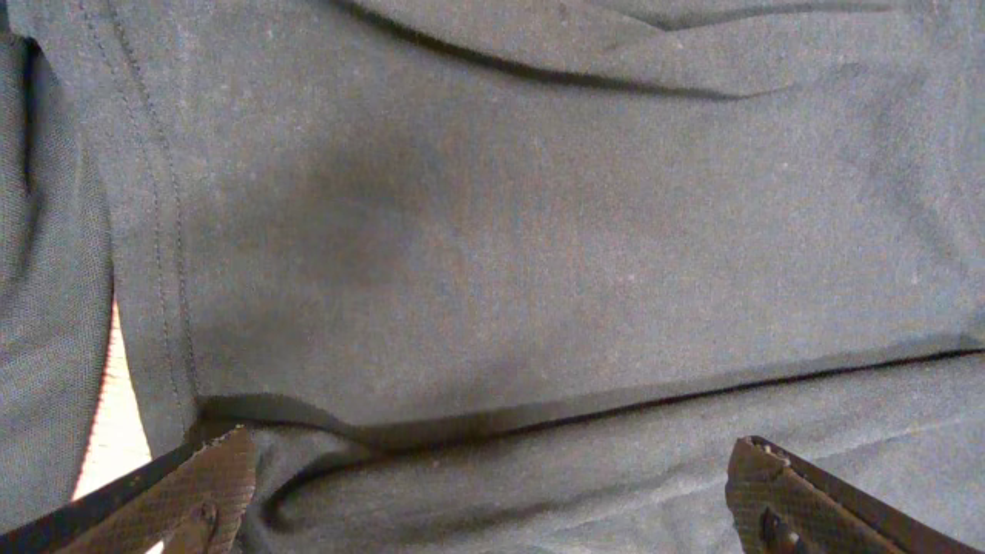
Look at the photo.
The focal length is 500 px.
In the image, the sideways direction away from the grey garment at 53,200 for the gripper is right.
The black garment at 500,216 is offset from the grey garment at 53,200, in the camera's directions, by 13.8 cm to the right, 0.2 cm down and 2.8 cm forward.
